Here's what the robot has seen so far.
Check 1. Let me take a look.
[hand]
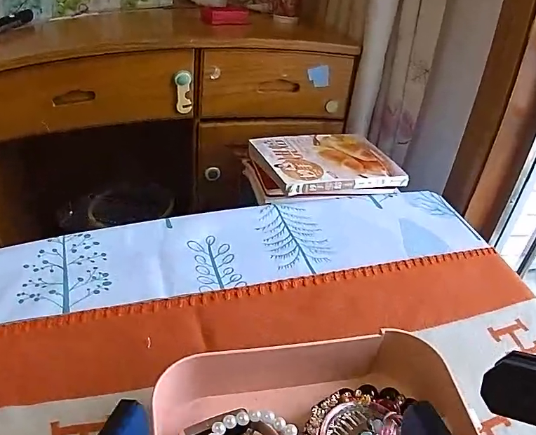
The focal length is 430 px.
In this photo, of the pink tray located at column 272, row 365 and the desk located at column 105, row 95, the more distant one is the desk.
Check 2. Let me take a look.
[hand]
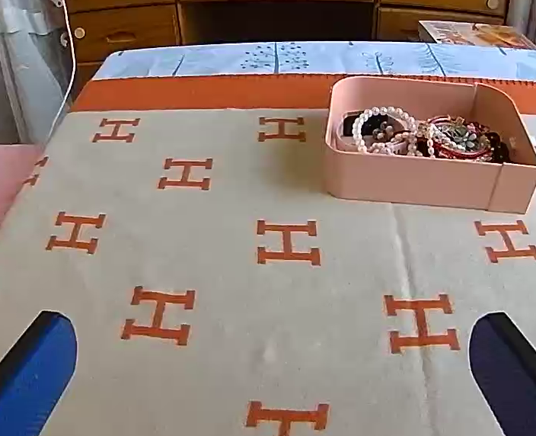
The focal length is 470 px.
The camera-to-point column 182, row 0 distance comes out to 1.072 m.
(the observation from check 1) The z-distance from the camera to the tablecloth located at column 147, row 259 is 0.364 m.
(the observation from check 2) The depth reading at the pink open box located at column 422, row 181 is 0.352 m.
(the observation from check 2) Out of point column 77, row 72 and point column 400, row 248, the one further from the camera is point column 77, row 72.
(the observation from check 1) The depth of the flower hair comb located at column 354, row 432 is 0.227 m.
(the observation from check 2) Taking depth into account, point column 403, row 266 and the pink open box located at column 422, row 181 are 0.072 m apart.
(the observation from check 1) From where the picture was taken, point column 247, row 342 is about 0.298 m away.
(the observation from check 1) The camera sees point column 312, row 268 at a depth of 0.374 m.
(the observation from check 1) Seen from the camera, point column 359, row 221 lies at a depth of 0.439 m.
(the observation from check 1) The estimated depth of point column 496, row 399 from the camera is 0.116 m.
